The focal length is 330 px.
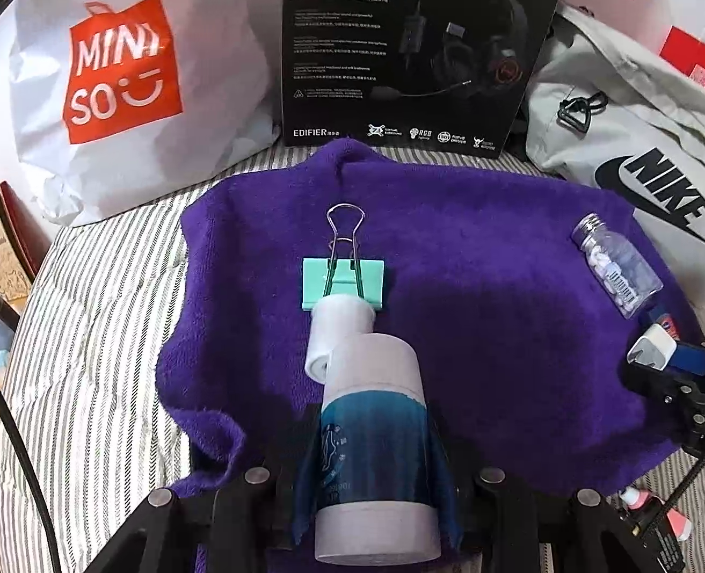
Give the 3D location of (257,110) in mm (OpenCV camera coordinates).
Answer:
(-78, -145, 234)

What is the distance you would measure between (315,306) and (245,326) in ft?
0.129

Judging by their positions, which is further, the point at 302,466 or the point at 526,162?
the point at 526,162

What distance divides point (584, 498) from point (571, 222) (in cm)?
23.6

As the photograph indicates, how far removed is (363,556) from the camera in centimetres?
6.1

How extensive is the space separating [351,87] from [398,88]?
0.037 meters

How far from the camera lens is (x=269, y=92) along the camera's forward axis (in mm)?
232

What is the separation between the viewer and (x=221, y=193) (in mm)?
177

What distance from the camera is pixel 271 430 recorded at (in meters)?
0.130

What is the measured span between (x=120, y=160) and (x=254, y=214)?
11.3 cm

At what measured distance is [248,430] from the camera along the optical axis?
122 mm

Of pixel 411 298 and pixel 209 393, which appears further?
pixel 411 298

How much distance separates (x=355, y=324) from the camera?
0.134 metres

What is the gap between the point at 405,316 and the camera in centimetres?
17.0

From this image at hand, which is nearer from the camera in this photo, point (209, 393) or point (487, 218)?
point (209, 393)

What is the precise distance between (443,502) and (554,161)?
12.44 inches

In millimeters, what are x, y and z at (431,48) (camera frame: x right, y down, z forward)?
(56, -188, 202)

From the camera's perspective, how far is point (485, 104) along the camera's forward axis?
0.243 m

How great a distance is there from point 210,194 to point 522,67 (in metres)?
0.262

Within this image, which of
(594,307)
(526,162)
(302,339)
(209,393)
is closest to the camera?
(209,393)

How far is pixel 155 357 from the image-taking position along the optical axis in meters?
0.155

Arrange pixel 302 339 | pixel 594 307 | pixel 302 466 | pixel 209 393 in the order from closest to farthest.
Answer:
pixel 302 466 < pixel 209 393 < pixel 302 339 < pixel 594 307

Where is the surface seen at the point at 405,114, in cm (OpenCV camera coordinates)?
(4.2, -14.9, 25.4)
